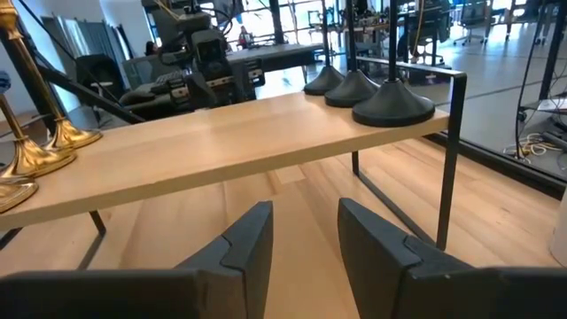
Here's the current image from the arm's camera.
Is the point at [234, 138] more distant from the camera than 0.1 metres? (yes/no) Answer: yes
